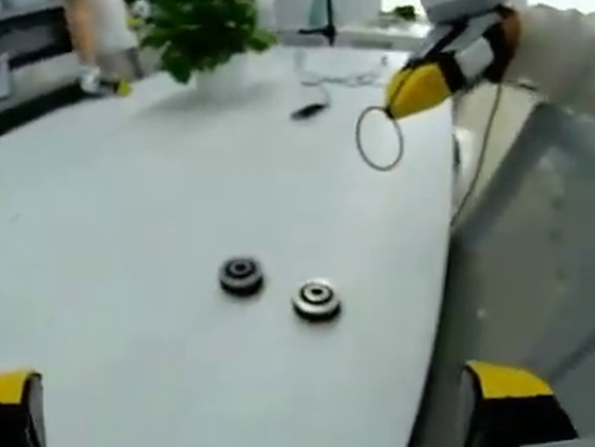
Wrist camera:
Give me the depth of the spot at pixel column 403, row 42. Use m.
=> 3.009 meters
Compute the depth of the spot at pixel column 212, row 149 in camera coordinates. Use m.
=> 0.660 meters
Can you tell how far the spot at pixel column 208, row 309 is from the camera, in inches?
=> 13.1 inches
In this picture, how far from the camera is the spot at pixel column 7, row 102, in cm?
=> 167.3 centimeters
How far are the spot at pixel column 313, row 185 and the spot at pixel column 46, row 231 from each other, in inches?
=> 15.3 inches
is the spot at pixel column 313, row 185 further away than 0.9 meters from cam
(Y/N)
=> N
